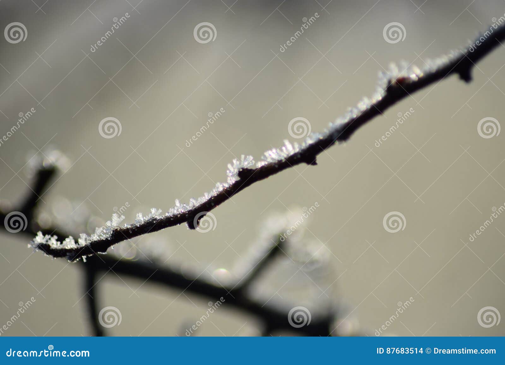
The z-distance from the camera to the blurred twig at (169,274) is 10.8 centimeters.
